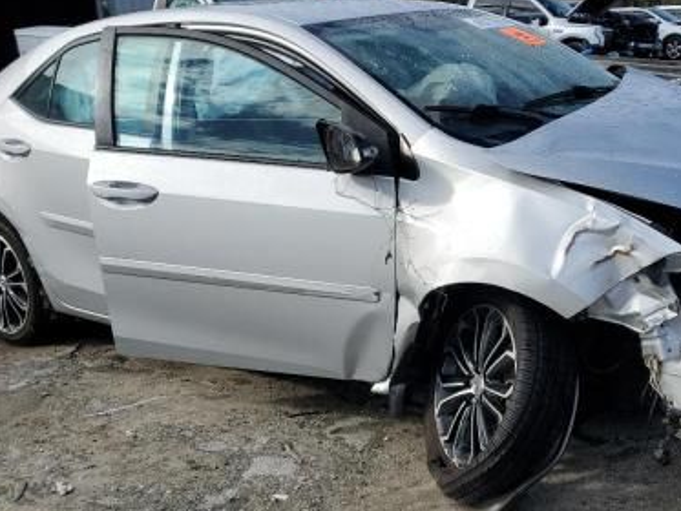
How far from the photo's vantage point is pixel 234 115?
12.8 feet

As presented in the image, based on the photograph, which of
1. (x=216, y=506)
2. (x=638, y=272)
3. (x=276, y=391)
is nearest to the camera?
(x=638, y=272)

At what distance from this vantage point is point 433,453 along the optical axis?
3.49 meters

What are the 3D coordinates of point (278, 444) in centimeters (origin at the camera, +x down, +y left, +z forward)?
(75, 24, 399)

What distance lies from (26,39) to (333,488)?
359 inches

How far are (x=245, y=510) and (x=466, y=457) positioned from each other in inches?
31.5

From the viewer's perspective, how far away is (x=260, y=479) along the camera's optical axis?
373 centimetres

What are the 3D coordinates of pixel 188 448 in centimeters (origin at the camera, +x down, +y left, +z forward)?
(77, 60, 404)

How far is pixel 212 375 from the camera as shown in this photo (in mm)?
4756

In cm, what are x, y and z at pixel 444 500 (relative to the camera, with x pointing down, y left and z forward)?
(86, -36, 344)

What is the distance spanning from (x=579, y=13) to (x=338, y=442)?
2149 cm

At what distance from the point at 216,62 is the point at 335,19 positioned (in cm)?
51

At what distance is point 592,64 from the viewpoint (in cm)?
462

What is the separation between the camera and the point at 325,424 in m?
4.13

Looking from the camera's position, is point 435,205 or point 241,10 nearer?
point 435,205

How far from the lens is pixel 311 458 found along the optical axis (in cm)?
384

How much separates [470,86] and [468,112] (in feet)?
0.84

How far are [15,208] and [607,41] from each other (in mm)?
22644

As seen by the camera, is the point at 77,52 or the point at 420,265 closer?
the point at 420,265

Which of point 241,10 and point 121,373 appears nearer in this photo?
point 241,10

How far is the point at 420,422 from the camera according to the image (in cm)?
409

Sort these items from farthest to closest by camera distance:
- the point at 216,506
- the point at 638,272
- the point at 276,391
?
1. the point at 276,391
2. the point at 216,506
3. the point at 638,272

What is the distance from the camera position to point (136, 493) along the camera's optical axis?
3.72 metres
